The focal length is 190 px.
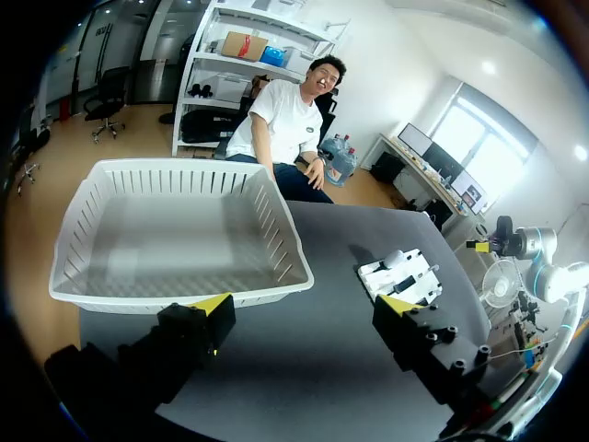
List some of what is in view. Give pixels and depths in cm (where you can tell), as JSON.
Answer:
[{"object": "box", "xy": [281, 267], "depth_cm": 27.6}, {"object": "board", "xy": [400, 277]}]

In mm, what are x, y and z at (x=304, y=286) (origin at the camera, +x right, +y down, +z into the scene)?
(1, 70, 213)

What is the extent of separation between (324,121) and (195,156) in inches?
55.14

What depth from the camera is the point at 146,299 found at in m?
0.125

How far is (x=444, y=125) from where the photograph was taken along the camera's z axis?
2.291 metres

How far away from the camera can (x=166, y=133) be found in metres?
1.646

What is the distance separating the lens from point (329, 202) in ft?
3.138

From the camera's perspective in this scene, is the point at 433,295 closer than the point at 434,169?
Yes

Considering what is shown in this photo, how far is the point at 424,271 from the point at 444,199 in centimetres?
190.7

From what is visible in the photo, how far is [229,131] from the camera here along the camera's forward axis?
63.04 inches

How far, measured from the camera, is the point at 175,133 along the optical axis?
134.2cm

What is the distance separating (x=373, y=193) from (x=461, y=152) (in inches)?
68.11

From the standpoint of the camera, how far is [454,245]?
2139mm

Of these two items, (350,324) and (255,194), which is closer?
(350,324)

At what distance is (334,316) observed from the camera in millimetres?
280

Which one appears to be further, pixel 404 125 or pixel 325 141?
pixel 404 125

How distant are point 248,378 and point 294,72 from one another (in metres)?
1.830

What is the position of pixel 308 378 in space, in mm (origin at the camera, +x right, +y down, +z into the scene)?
(7, 201, 196)
